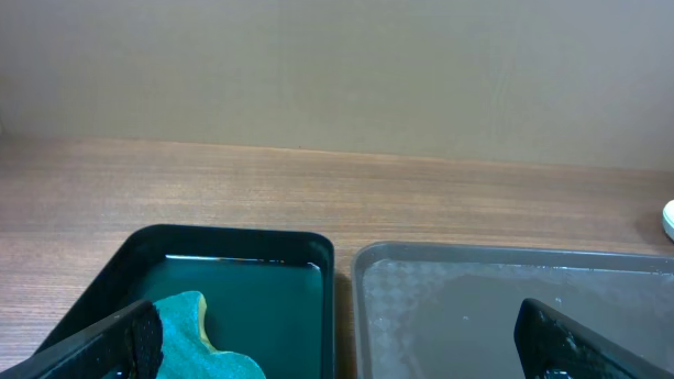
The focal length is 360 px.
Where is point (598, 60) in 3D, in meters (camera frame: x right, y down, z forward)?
(0.408, -0.200, 0.549)

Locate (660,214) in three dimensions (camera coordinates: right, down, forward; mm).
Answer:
(473, 37, 513)

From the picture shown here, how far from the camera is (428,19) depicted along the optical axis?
51.6 centimetres

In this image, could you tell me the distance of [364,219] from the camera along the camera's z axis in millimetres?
445

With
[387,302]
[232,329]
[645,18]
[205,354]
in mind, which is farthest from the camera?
[645,18]

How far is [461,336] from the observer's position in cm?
29.9

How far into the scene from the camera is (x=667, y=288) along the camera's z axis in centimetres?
36.8

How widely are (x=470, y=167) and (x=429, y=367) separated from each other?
0.405m

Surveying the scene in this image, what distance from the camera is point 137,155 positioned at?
1.800 ft

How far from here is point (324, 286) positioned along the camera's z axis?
328 mm

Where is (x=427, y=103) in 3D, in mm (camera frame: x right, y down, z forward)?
(147, -139, 580)

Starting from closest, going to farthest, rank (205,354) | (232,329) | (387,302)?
(205,354)
(232,329)
(387,302)

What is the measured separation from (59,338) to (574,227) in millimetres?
548

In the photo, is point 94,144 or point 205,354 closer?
point 205,354

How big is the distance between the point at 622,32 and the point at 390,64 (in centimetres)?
34.8

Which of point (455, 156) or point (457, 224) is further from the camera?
point (455, 156)

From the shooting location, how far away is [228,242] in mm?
346

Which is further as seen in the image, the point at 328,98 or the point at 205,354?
the point at 328,98

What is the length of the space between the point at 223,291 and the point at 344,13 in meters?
0.408

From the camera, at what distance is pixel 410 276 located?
1.177 ft

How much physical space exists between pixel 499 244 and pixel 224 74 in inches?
17.99

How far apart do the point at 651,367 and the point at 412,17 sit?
53.5 cm

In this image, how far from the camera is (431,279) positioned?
0.356 m
